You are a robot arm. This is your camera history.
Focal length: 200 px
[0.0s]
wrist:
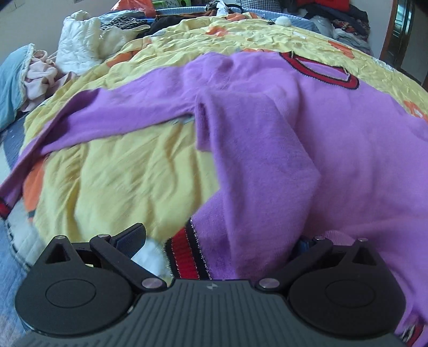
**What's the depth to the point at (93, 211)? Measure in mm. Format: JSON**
{"result_mm": 173}

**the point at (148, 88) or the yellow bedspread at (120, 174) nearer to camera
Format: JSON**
{"result": "yellow bedspread at (120, 174)"}

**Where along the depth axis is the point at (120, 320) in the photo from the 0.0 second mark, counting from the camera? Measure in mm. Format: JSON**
{"result_mm": 41}

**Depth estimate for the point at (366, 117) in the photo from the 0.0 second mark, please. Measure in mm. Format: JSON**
{"result_mm": 230}

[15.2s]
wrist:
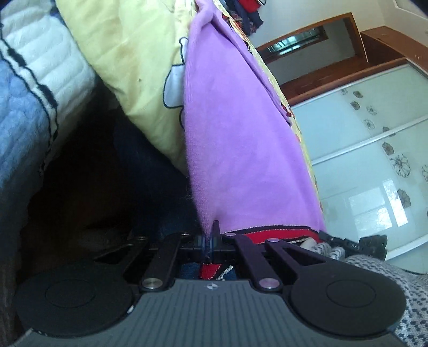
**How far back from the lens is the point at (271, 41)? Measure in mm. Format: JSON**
{"result_mm": 2140}

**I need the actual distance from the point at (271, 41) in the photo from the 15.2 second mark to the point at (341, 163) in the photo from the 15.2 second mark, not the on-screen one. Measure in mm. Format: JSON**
{"result_mm": 2047}

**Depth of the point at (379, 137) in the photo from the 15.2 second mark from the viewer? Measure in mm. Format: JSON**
{"result_mm": 1003}

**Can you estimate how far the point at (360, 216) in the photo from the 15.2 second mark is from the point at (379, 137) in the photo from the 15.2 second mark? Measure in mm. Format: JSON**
{"result_mm": 614}

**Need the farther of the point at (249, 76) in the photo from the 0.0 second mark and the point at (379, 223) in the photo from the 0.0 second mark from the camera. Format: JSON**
{"result": "point at (249, 76) in the photo from the 0.0 second mark"}

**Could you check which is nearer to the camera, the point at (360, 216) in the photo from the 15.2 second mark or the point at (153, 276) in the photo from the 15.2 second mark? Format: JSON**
{"result": "point at (153, 276) in the photo from the 15.2 second mark"}

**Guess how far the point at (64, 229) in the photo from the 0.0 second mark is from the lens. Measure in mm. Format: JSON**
{"result_mm": 162}

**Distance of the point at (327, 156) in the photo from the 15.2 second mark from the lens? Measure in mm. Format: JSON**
{"result_mm": 1213}

